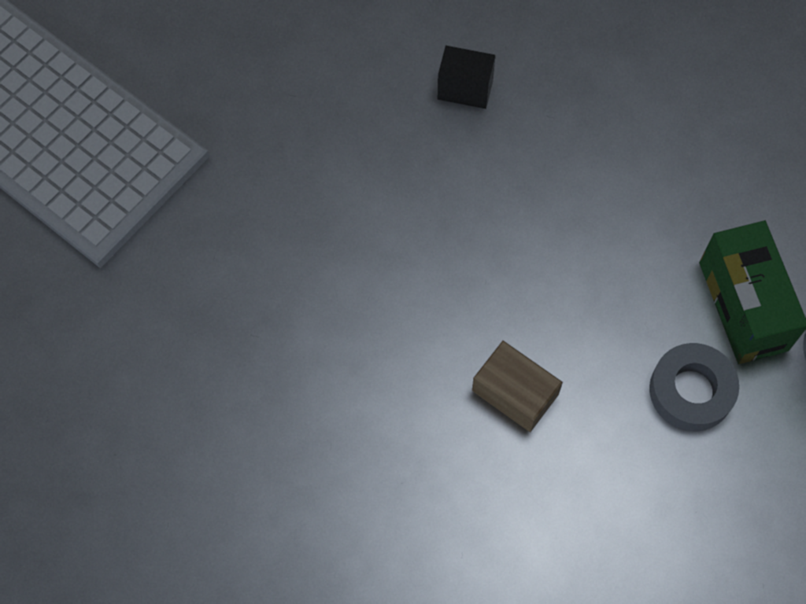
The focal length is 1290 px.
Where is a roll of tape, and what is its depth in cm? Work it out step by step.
Pixel: (704, 366)
Edge pixels: (672, 425), (715, 349)
Apparent size = sqrt((715 - 672)**2 + (425 - 349)**2) = 87 px
Real size ~ 6.8 cm
Distance = focal length * real size / apparent size = 1290 * 6.8 / 87 = 100.8 cm
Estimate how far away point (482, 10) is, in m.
1.120
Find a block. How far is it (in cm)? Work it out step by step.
Pixel: (516, 385)
Edge pixels: (484, 363), (548, 408)
Apparent size = sqrt((548 - 484)**2 + (408 - 363)**2) = 78 px
Real size ~ 5.8 cm
Distance = focal length * real size / apparent size = 1290 * 5.8 / 78 = 95.9 cm
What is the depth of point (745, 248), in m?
0.969
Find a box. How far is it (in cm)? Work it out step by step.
Pixel: (752, 292)
Edge pixels: (729, 229), (777, 354)
Apparent size = sqrt((777 - 729)**2 + (354 - 229)**2) = 134 px
Real size ~ 10.3 cm
Distance = focal length * real size / apparent size = 1290 * 10.3 / 134 = 99.2 cm
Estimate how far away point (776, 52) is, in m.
1.101
